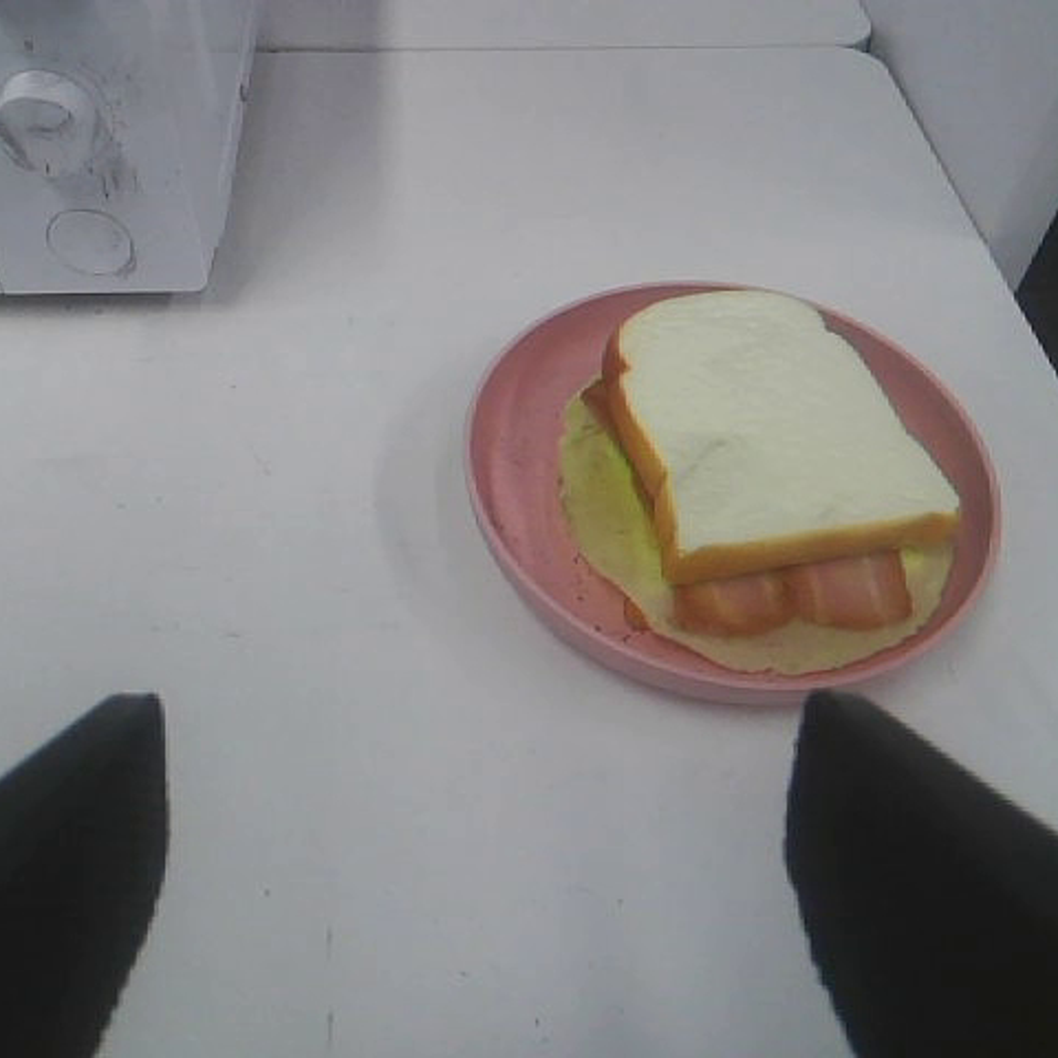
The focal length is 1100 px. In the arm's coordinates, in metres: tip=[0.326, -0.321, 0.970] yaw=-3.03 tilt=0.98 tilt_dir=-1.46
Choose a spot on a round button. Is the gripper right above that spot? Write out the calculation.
Round button: pixel (93, 243)
Going straight down, the gripper lands: below the image
Error right in the image ≈ -0.163 m
Error up in the image ≈ 0.325 m
Image right, in the arm's axes = (cos(yaw), sin(yaw)) = (cos(-3.03), sin(-3.03)) = (-0.994, -0.111)
Image up, in the arm's axes = (-sin(yaw), cos(yaw)) = (0.111, -0.994)
Move = error right × image right + error up × image up = -0.163 × (-0.994, -0.111) + 0.325 × (0.111, -0.994) = (0.198, -0.305) m
Goal = tip + move = (0.326, -0.321) + (0.198, -0.305) = (0.524, -0.626) m
Distance to move = √(0.198² + (-0.305)²) = 0.364 m
Lined up (within 0.02 m)? 0.364 ≥ 0.02, so no
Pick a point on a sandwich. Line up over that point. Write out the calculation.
Sandwich: pixel (750, 486)
Going straight down, the gripper lands: below the image
Error right in the image ≈ 0.103 m
Error up in the image ≈ 0.187 m
Image right, in the arm's axes = (cos(yaw), sin(yaw)) = (cos(-3.03), sin(-3.03)) = (-0.994, -0.111)
Image up, in the arm's axes = (-sin(yaw), cos(yaw)) = (0.111, -0.994)
Move = error right × image right + error up × image up = 0.103 × (-0.994, -0.111) + 0.187 × (0.111, -0.994) = (-0.082, -0.197) m
Goal = tip + move = (0.326, -0.321) + (-0.082, -0.197) = (0.244, -0.518) m
Distance to move = √((-0.082)² + (-0.197)²) = 0.213 m
Lined up already (within 0.02 m)? 0.213 ≥ 0.02, so no
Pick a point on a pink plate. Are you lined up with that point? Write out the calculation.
Pink plate: pixel (514, 419)
Going straight down, the gripper lands: below the image
Error right in the image ≈ 0.022 m
Error up in the image ≈ 0.250 m
Image right, in the arm's axes = (cos(yaw), sin(yaw)) = (cos(-3.03), sin(-3.03)) = (-0.994, -0.111)
Image up, in the arm's axes = (-sin(yaw), cos(yaw)) = (0.111, -0.994)
Move = error right × image right + error up × image up = 0.022 × (-0.994, -0.111) + 0.250 × (0.111, -0.994) = (0.006, -0.251) m
Goal = tip + move = (0.326, -0.321) + (0.006, -0.251) = (0.332, -0.572) m
Distance to move = √(0.006² + (-0.251)²) = 0.251 m
Lined up (within 0.02 m)? 0.251 ≥ 0.02, so no
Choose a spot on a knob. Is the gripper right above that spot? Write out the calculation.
Knob: pixel (49, 122)
Going straight down, the gripper lands: below the image
Error right in the image ≈ -0.158 m
Error up in the image ≈ 0.315 m
Image right, in the arm's axes = (cos(yaw), sin(yaw)) = (cos(-3.03), sin(-3.03)) = (-0.994, -0.111)
Image up, in the arm's axes = (-sin(yaw), cos(yaw)) = (0.111, -0.994)
Move = error right × image right + error up × image up = -0.158 × (-0.994, -0.111) + 0.315 × (0.111, -0.994) = (0.192, -0.296) m
Goal = tip + move = (0.326, -0.321) + (0.192, -0.296) = (0.518, -0.617) m
Distance to move = √(0.192² + (-0.296)²) = 0.353 m
Lined up (within 0.02 m)? 0.353 ≥ 0.02, so no
